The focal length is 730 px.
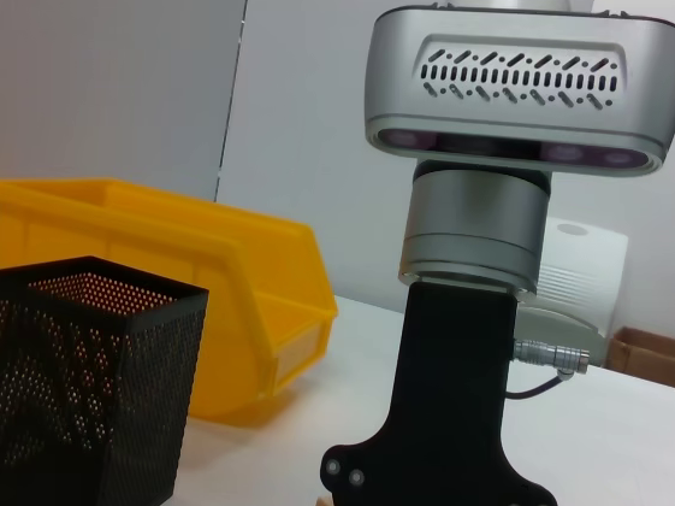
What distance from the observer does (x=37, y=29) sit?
0.61 metres

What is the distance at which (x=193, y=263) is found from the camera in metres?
0.45

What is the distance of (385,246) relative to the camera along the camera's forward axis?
911 millimetres

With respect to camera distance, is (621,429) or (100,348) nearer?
(100,348)

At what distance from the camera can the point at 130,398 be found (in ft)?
1.02

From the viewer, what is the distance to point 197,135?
884mm

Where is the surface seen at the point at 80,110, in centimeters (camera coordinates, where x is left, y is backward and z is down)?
(23.8, -67.8, -13.2)

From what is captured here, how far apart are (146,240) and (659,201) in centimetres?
272.5

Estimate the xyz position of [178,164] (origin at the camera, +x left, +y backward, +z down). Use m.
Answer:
(0.186, -0.857, -0.104)

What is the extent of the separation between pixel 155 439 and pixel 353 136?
0.62 metres

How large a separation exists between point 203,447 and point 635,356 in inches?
92.81

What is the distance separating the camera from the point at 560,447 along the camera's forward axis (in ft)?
1.82

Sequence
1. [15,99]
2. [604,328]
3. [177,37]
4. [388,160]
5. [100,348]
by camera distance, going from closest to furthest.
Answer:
[100,348] < [15,99] < [177,37] < [388,160] < [604,328]

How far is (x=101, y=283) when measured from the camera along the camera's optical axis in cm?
37.5

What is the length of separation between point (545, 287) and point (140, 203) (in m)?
2.40

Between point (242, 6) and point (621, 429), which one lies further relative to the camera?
point (242, 6)

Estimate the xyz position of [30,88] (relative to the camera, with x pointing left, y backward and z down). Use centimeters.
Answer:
(25.7, -61.5, -13.8)

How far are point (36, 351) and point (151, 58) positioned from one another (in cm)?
52.2

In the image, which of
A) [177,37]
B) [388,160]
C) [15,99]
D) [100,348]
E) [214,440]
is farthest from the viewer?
[388,160]

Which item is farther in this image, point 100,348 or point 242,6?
point 242,6

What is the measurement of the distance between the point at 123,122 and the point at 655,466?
0.57m

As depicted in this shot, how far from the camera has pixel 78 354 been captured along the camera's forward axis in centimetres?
30.0

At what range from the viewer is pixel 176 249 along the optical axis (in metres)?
0.45
